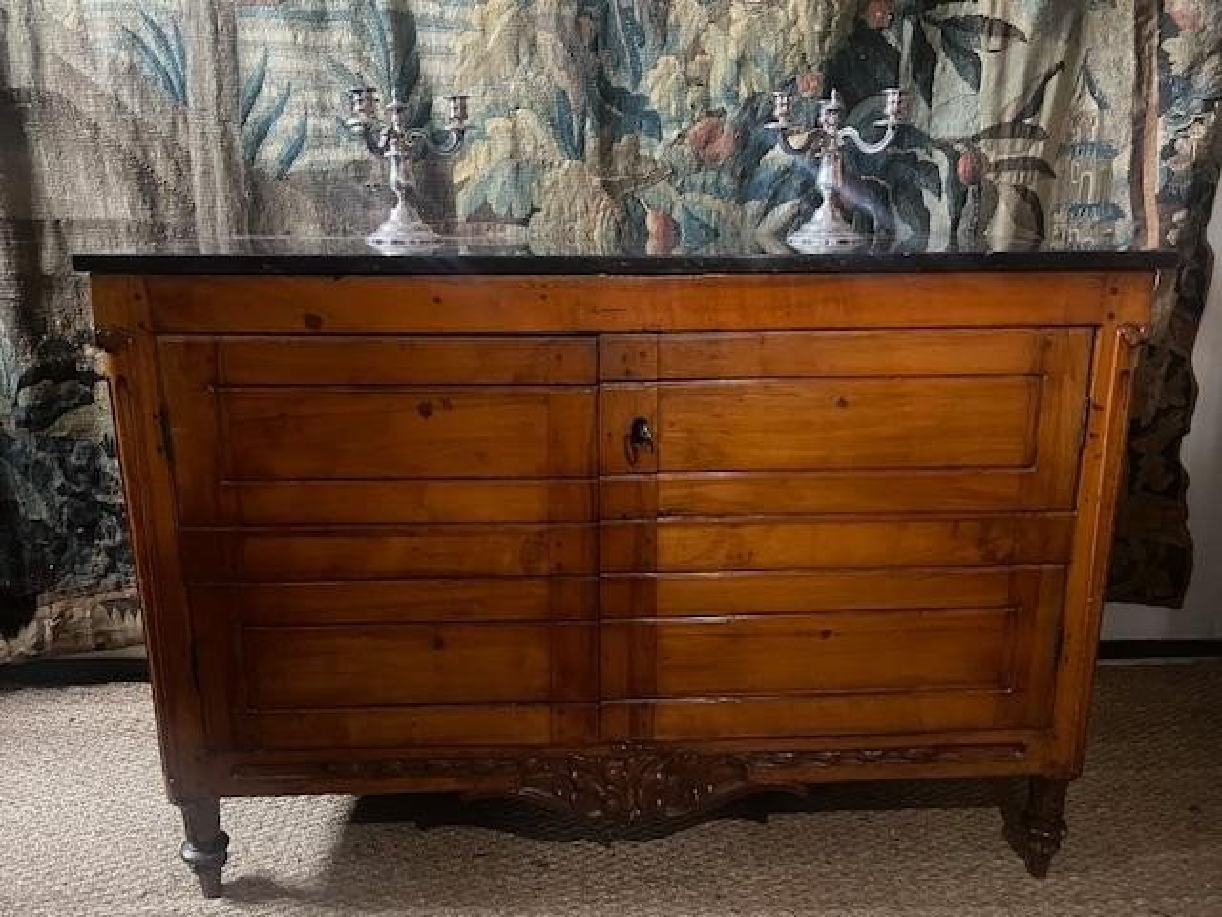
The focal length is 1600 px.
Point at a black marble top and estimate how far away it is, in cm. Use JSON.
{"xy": [585, 264], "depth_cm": 203.6}
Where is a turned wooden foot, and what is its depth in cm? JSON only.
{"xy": [1043, 824], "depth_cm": 230.7}
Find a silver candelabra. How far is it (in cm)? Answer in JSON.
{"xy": [831, 165], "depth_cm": 239.2}
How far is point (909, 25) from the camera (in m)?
2.584
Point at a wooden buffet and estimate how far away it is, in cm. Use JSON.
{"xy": [621, 522], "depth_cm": 214.2}
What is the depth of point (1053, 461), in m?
2.147
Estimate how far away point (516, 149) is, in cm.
259.6
